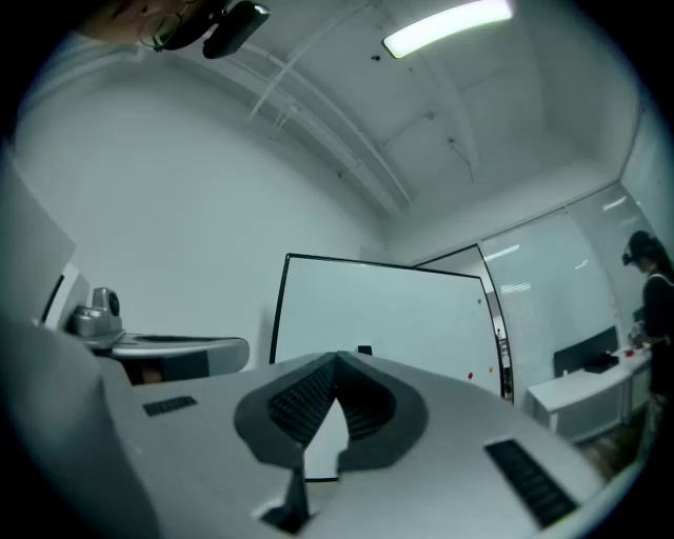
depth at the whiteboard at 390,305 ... 64.6 cm.
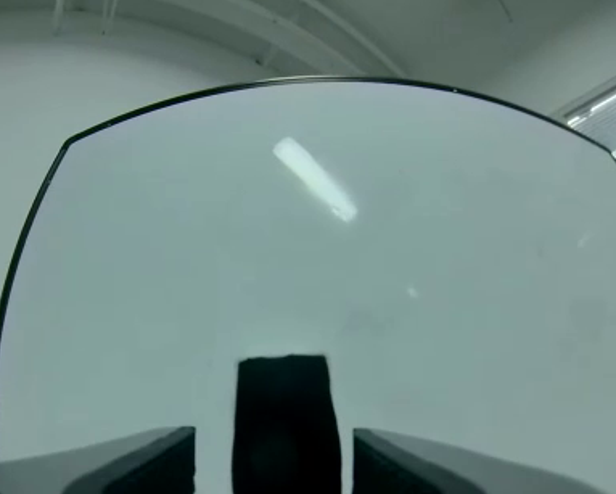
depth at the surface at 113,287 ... 16.5 cm.
